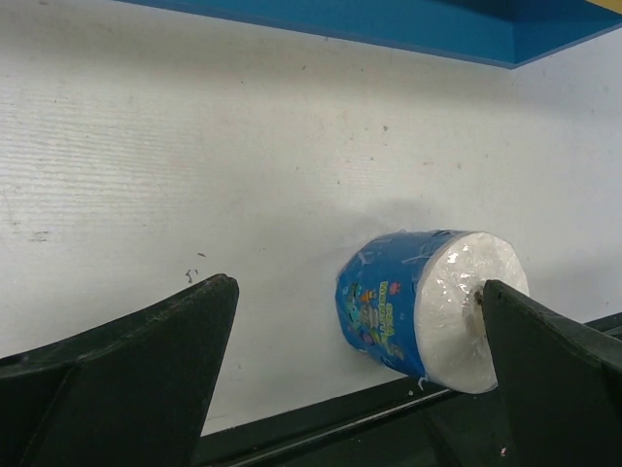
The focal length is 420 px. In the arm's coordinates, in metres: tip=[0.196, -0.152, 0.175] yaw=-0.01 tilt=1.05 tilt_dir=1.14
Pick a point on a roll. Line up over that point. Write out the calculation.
Roll: at (412, 279)
Spot straight below the gripper: (222, 267)
Error right in the picture: about 0.093 m
Error up in the picture: about -0.006 m
Picture right, in the arm's axes = (cos(yaw), sin(yaw)) = (cos(-0.01), sin(-0.01)) = (1.000, -0.010)
Picture up, in the arm's axes = (-sin(yaw), cos(yaw)) = (0.010, 1.000)
Move = error right * picture right + error up * picture up = 0.093 * (1.000, -0.010) + (-0.006) * (0.010, 1.000) = (0.093, -0.007) m
New position = tip + move = (0.196, -0.152) + (0.093, -0.007) = (0.289, -0.159) m
Distance to move = sqrt(0.093^2 + (-0.007)^2) = 0.093 m
Lined up before moving (within 0.02 m)? 0.093 >= 0.02, so no
